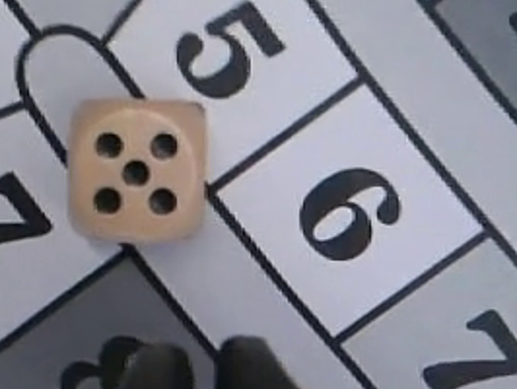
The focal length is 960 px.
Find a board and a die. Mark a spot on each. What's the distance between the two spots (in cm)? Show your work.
Board: at (467, 12), depth: about 22.2 cm
Die: at (135, 150), depth: about 19.5 cm
Difference across the image: about 8.3 cm
Depth difference = 22.2 - 19.5 = 2.7 cm
Distance = sqrt(difference across the image^2 + depth difference^2) = sqrt(8.3^2 + 2.7^2) = 8.7 cm
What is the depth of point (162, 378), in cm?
10.3
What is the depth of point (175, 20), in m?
0.223
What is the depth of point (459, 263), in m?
0.225
